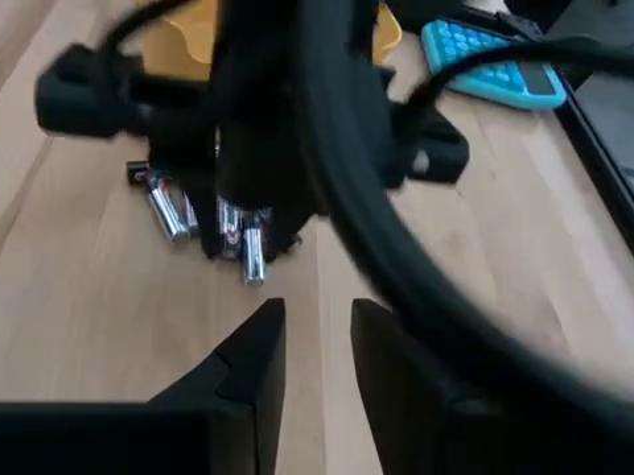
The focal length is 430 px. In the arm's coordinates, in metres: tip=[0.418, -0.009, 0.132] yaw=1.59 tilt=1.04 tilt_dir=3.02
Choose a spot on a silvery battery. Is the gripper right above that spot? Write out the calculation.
Silvery battery: pixel (172, 223)
Going straight down, the gripper lands at: (237, 438)
Offset right in the picture ≈ -0.051 m
Offset up in the picture ≈ 0.119 m
Picture right, in the arm's axes = (cos(yaw), sin(yaw)) = (cos(1.59), sin(1.59)) = (-0.019, 1.000)
Picture up, in the arm's axes = (-sin(yaw), cos(yaw)) = (-1.000, -0.019)
Move = offset right × picture right + offset up × picture up = -0.051 × (-0.019, 1.000) + 0.119 × (-1.000, -0.019) = (-0.118, -0.053) m
Goal = tip + move = (0.418, -0.009) + (-0.118, -0.053) = (0.300, -0.062) m
Distance to move = √((-0.118)² + (-0.053)²) = 0.129 m
Lined up (within 0.02 m)? 0.129 ≥ 0.02, so no
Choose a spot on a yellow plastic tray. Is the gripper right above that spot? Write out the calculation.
Yellow plastic tray: pixel (177, 41)
Going straight down, the gripper lands at: (237, 438)
Offset right in the picture ≈ -0.067 m
Offset up in the picture ≈ 0.230 m
Picture right, in the arm's axes = (cos(yaw), sin(yaw)) = (cos(1.59), sin(1.59)) = (-0.019, 1.000)
Picture up, in the arm's axes = (-sin(yaw), cos(yaw)) = (-1.000, -0.019)
Move = offset right × picture right + offset up × picture up = -0.067 × (-0.019, 1.000) + 0.230 × (-1.000, -0.019) = (-0.229, -0.071) m
Goal = tip + move = (0.418, -0.009) + (-0.229, -0.071) = (0.189, -0.080) m
Distance to move = √((-0.229)² + (-0.071)²) = 0.240 m
Lined up (within 0.02 m)? 0.240 ≥ 0.02, so no
